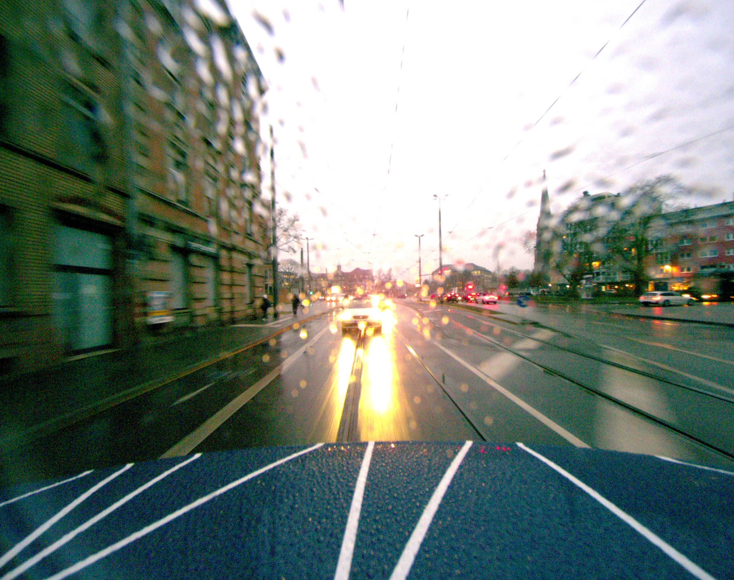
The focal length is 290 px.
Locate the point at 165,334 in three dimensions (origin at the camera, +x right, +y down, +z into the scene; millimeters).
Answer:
(-6915, 1548, 10056)

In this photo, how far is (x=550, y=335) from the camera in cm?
1027

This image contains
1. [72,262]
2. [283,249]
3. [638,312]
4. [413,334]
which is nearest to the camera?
[72,262]

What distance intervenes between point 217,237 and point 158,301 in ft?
17.3

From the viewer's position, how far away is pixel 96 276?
792 cm

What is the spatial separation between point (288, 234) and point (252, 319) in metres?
11.3

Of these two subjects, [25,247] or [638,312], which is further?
[638,312]

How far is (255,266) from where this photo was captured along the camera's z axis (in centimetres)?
1781

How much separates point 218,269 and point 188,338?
400 centimetres

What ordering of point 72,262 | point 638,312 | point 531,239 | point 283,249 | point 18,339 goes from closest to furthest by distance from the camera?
point 18,339 → point 72,262 → point 638,312 → point 283,249 → point 531,239

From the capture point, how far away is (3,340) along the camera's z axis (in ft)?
18.6

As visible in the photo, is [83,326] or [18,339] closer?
[18,339]

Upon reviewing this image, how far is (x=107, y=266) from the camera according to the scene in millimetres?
8209

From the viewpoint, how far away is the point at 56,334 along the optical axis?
6587mm

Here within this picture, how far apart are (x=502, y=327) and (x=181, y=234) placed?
13.3 m

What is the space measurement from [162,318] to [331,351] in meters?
5.61

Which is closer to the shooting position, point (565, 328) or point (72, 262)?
point (72, 262)

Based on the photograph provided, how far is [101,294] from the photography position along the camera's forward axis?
8089 mm

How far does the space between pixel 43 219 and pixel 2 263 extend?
1.21m

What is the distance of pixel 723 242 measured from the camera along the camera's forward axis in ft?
179

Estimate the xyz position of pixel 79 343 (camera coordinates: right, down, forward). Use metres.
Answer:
(-7.22, 1.36, 7.41)

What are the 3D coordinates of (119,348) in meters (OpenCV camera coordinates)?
(-6.91, 1.64, 8.20)

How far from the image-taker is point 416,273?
64.9m
